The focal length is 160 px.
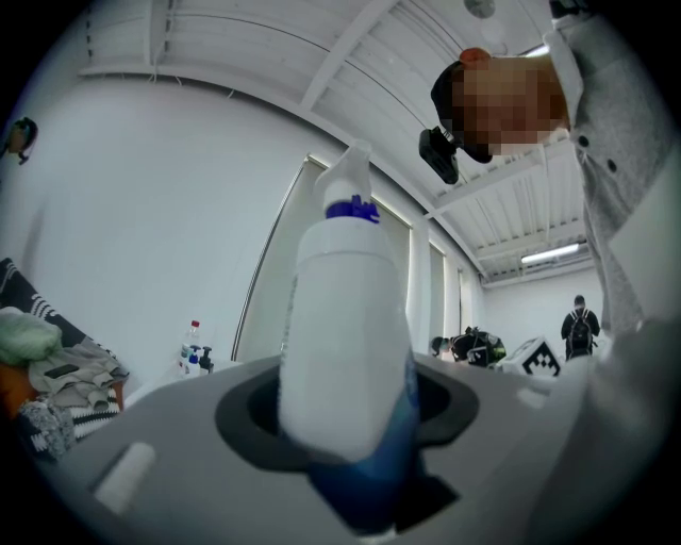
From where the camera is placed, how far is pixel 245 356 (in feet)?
2.70

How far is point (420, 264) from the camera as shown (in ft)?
5.86

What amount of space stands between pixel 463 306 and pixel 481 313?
2.861 ft

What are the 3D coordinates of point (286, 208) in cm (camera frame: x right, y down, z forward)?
(-42.5, -49.3, 114.4)

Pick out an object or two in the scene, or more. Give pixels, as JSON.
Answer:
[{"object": "spray bottle", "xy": [346, 342]}]

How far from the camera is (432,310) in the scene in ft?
6.54

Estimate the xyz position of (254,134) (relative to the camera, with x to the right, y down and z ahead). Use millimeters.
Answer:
(-667, -1051, 909)

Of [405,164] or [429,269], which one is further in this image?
[429,269]

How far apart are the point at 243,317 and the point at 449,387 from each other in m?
1.05

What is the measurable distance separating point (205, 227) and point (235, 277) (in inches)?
12.62

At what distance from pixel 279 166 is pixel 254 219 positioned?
0.48m

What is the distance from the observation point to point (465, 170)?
140.2 cm

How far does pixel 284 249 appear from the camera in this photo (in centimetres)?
108.5

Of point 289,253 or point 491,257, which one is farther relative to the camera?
point 491,257

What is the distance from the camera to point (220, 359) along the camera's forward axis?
2.017 ft

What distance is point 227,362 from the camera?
24.60 inches

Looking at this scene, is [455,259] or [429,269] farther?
[455,259]

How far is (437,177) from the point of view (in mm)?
1596
